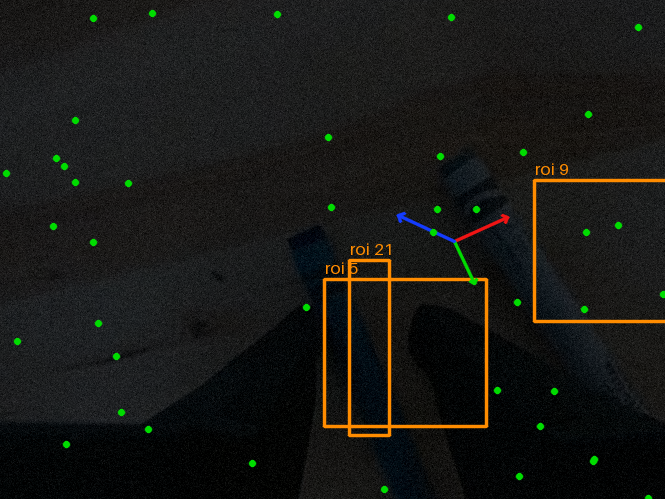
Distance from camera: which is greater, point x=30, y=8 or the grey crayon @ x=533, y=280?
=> point x=30, y=8
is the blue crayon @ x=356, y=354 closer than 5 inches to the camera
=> yes
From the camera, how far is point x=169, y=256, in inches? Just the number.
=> 4.2
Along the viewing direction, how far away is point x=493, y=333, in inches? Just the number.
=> 3.5
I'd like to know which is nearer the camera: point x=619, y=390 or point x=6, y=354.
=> point x=619, y=390
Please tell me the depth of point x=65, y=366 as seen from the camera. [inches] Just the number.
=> 4.5
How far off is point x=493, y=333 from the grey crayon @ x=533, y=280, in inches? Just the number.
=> 0.5
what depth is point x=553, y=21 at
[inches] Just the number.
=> 3.5
